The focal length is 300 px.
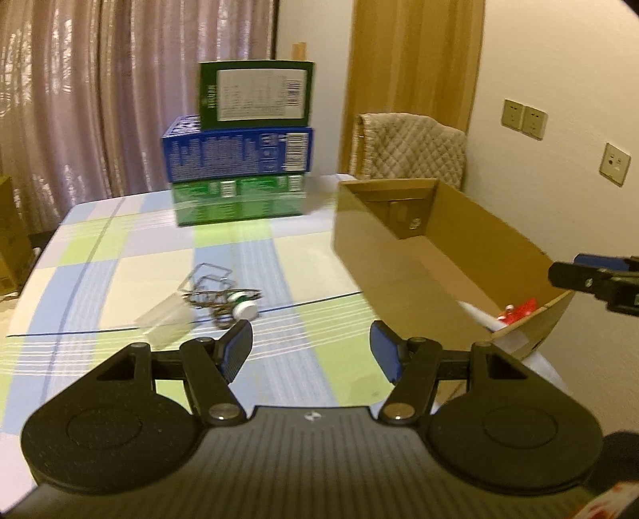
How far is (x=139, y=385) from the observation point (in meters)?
0.063

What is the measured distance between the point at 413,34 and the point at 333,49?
242 mm

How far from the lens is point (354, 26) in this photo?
0.603 meters

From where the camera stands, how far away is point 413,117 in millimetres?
777

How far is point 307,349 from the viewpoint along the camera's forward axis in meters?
0.357

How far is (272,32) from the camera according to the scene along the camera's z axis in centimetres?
115.6

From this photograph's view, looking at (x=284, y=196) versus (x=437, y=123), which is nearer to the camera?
(x=284, y=196)

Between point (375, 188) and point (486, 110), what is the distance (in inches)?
27.78

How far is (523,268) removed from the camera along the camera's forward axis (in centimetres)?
36.7

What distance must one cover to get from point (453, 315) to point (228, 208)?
1.506ft

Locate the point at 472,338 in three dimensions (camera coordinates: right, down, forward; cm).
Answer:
(14.0, 7.4, 22.7)

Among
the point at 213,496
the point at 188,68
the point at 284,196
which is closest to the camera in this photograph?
the point at 213,496

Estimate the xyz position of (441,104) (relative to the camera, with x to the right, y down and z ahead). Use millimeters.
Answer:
(416, -486, 820)

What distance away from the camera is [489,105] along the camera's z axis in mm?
793

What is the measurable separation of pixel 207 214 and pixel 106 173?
1150 mm

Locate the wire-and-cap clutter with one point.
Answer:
(224, 300)

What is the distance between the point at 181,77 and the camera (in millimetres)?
1153
